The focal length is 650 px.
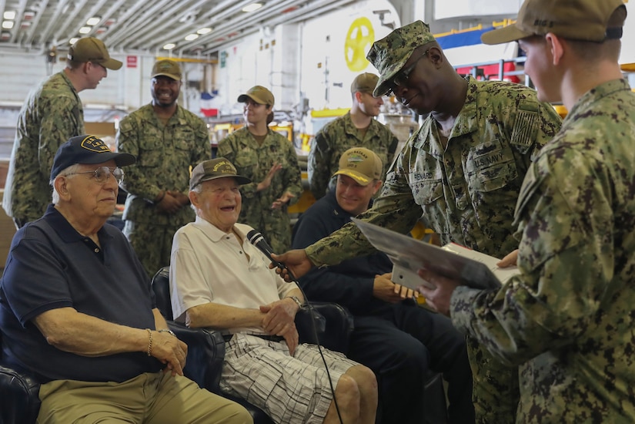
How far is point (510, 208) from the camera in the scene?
6.37 ft

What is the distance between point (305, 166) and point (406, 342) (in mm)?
3745

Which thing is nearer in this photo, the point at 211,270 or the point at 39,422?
the point at 39,422

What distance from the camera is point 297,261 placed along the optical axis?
236cm

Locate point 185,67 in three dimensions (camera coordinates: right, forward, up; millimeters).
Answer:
(-4538, 22219, 4947)

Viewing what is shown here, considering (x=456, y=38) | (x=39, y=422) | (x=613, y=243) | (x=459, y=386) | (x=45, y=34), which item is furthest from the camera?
(x=45, y=34)

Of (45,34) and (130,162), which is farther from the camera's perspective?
(45,34)

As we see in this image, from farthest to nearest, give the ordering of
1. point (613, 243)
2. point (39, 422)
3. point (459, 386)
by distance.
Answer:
point (459, 386) > point (39, 422) > point (613, 243)

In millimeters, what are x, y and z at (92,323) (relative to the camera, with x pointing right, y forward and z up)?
(-720, 2076, -356)

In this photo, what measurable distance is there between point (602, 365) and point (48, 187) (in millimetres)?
3512

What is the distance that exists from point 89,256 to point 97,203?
20 cm

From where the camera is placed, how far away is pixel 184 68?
870 inches

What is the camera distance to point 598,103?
1.23m

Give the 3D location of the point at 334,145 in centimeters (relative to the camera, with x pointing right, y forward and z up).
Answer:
(12, 469, 48)

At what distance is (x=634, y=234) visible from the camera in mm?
1166

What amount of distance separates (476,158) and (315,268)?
1294 millimetres

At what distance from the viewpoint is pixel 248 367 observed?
8.09 feet

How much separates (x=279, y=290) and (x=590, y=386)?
186 cm

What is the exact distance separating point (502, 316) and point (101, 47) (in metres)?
3.57

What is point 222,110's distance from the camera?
2083 centimetres

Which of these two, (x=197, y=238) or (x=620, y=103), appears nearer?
(x=620, y=103)

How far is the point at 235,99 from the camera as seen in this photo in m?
20.4

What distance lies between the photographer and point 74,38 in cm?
2016
